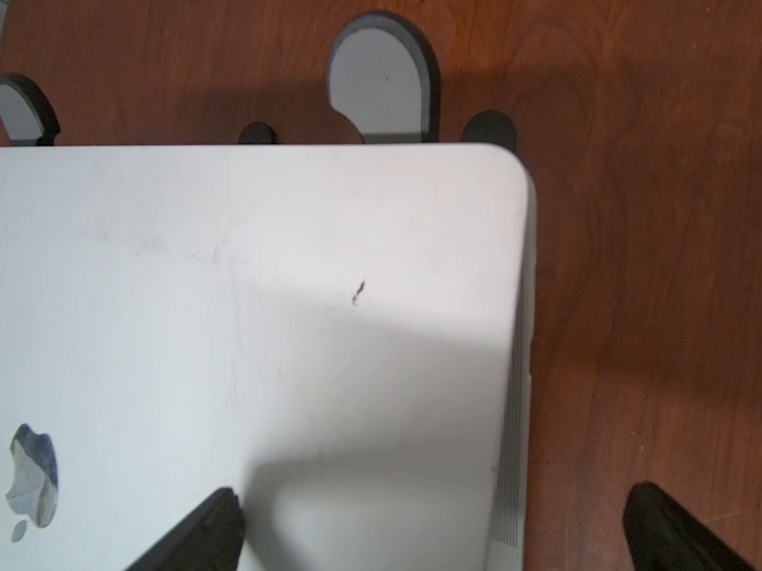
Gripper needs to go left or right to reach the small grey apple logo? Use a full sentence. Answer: From the hand's current position, the small grey apple logo is to the left.
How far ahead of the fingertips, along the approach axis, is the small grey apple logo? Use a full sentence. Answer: Depth-wise, along the approach, the small grey apple logo lies in front of the fingers by 2.3 centimeters.
